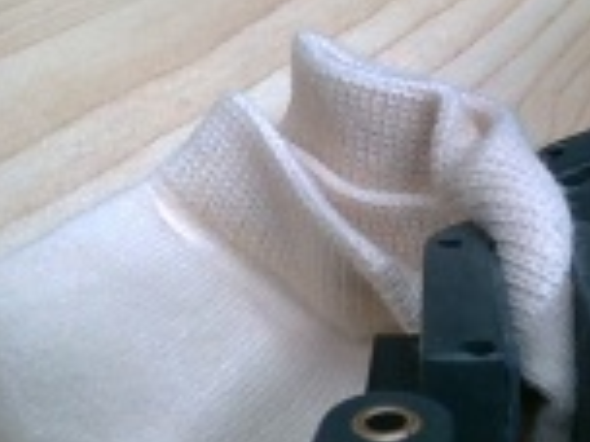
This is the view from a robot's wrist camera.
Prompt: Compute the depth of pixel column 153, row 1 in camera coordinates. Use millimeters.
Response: 177

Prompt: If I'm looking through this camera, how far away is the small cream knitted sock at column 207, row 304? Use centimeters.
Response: 10.4

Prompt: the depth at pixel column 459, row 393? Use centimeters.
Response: 7.1

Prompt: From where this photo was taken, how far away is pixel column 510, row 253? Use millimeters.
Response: 89

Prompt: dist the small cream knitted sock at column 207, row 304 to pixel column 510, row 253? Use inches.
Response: 1.5

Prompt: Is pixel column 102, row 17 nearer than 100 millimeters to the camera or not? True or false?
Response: False

